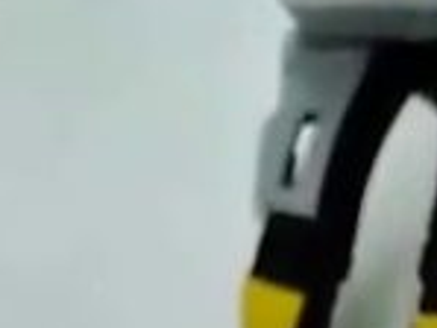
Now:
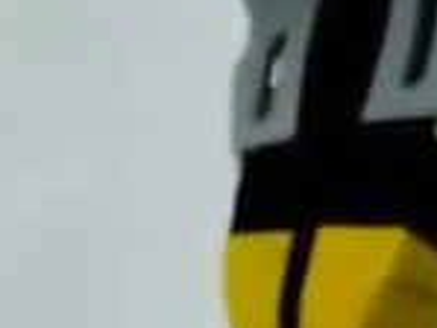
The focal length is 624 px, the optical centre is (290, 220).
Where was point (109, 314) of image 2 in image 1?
[153, 326]
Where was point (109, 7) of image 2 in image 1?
[136, 34]
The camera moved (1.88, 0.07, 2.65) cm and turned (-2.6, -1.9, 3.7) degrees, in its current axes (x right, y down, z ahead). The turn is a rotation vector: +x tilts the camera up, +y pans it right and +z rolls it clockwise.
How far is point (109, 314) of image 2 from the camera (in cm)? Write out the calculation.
In image 1: (153, 326)
Lens distortion: too large to triangulate
Estimated depth ≈ 19.4 cm
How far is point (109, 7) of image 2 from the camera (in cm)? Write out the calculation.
In image 1: (136, 34)
Lens distortion: too large to triangulate
Estimated depth ≈ 41.9 cm
